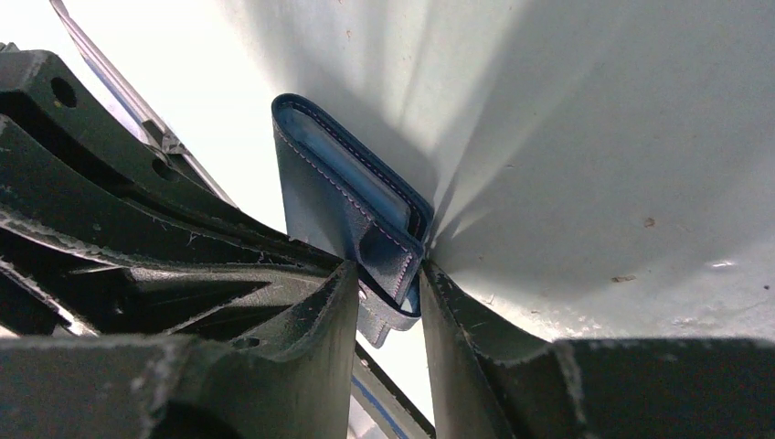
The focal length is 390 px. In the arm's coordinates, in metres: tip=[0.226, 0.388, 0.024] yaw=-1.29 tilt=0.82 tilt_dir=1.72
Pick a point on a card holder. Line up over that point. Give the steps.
Card holder: at (359, 214)
Spot straight below the gripper: (389, 266)
Gap right in the picture ≈ -0.008 m
Gap up in the picture ≈ 0.026 m
Picture right, in the arm's axes = (cos(yaw), sin(yaw)) = (cos(-1.29), sin(-1.29)) = (0.277, -0.961)
Picture up, in the arm's axes = (-sin(yaw), cos(yaw)) = (0.961, 0.277)
Move = gap right × picture right + gap up × picture up = -0.008 × (0.277, -0.961) + 0.026 × (0.961, 0.277) = (0.023, 0.015) m
Goal = tip + move = (0.226, 0.388) + (0.023, 0.015) = (0.249, 0.403) m
Distance to move = √(0.023² + 0.015²) = 0.027 m
Lined up before moving (within 0.02 m)? 0.027 ≥ 0.02, so no
